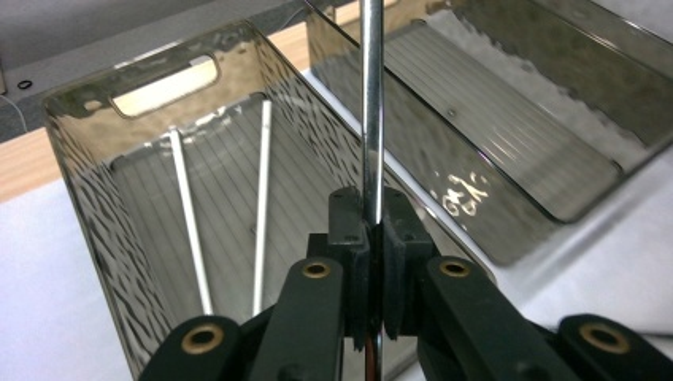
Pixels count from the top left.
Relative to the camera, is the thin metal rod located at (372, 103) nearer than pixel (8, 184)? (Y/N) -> Y
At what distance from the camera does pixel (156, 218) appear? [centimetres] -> 26 cm
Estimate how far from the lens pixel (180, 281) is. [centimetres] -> 24 cm
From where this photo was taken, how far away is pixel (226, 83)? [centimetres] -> 30 cm
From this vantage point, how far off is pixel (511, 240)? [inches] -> 8 in
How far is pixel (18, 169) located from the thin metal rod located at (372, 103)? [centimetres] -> 36 cm
